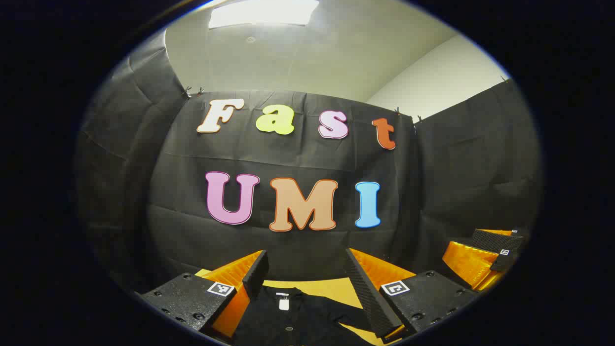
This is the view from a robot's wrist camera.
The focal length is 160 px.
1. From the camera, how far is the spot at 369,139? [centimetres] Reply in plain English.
Relative to the camera, the spot at 369,139 sits at a depth of 84.9 cm.
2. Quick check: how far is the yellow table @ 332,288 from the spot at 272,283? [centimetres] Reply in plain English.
The distance from the yellow table @ 332,288 to the spot at 272,283 is 30.0 cm.
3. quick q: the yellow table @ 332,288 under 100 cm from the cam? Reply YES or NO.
YES
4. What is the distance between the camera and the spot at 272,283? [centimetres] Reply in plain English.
From where the picture was taken, the spot at 272,283 is about 57.7 cm away.
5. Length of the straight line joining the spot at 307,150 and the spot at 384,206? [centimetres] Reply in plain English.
A string stretched from the spot at 307,150 to the spot at 384,206 would measure 53.8 cm.
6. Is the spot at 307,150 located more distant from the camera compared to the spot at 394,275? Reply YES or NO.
YES
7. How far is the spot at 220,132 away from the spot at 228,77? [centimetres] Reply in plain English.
The estimated distance from the spot at 228,77 to the spot at 220,132 is 186.5 cm.
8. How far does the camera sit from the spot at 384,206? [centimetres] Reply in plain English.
In this image, the depth of the spot at 384,206 is roughly 75.1 cm.
